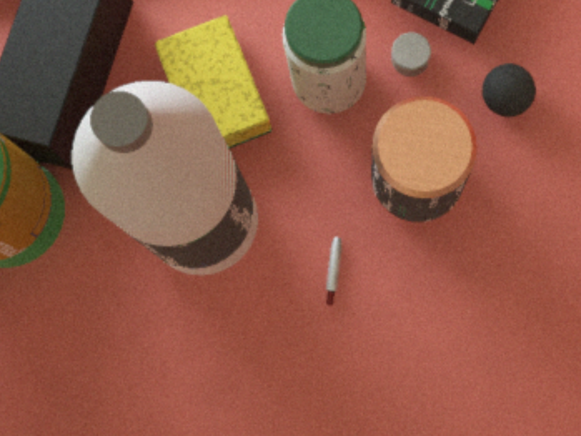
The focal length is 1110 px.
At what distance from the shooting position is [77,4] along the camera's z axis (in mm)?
842

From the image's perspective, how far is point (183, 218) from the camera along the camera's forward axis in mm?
663

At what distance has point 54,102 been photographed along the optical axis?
2.722 ft

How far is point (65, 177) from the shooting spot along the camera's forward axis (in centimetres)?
90.5

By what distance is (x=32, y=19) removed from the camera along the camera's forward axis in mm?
842

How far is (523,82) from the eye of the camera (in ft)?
2.795
